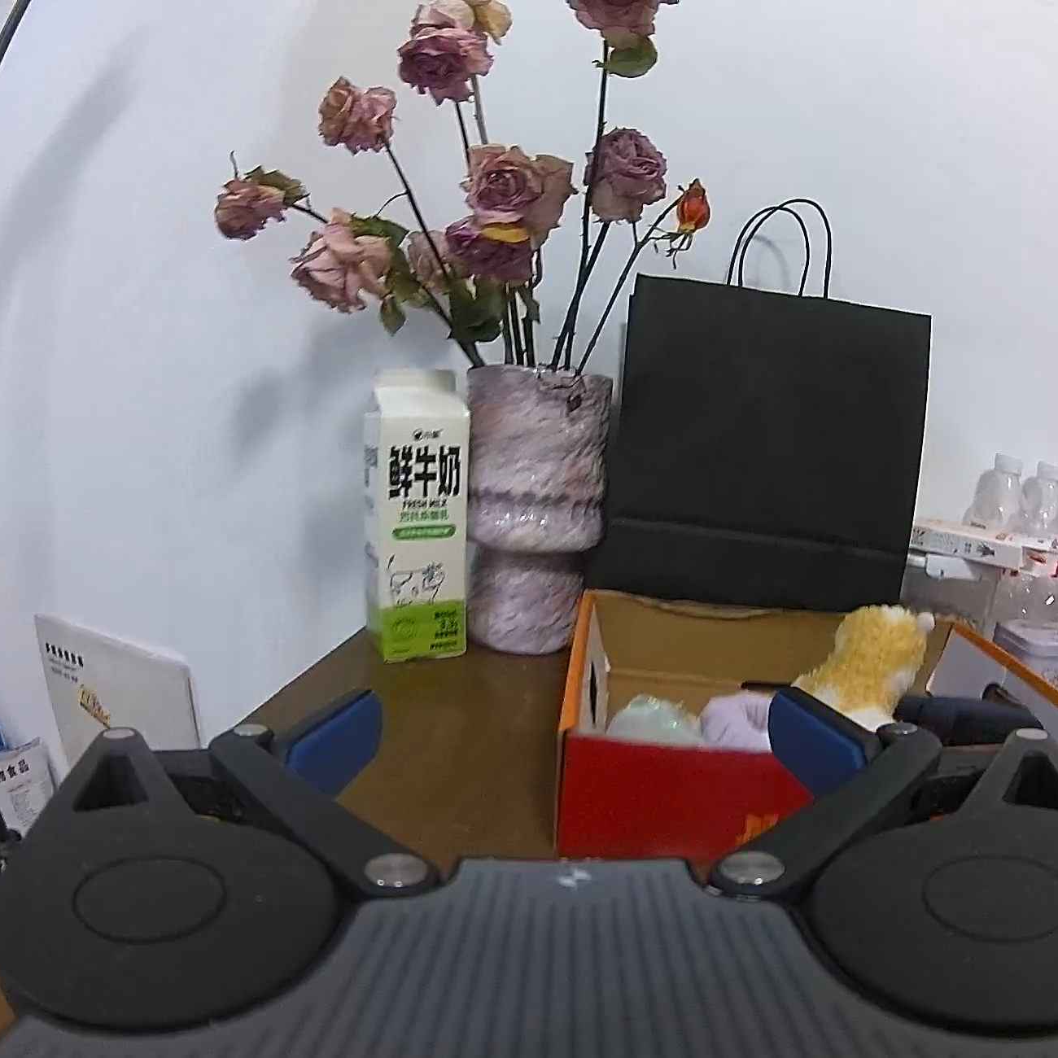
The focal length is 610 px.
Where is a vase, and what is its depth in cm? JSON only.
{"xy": [535, 424], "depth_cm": 45.8}
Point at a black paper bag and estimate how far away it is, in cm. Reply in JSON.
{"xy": [766, 456], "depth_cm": 45.5}
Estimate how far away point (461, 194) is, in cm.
54.7
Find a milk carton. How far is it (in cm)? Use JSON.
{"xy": [417, 420], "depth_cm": 43.7}
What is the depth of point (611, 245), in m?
0.539
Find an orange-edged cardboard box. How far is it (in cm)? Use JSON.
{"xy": [626, 798], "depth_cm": 25.0}
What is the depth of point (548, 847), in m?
0.269
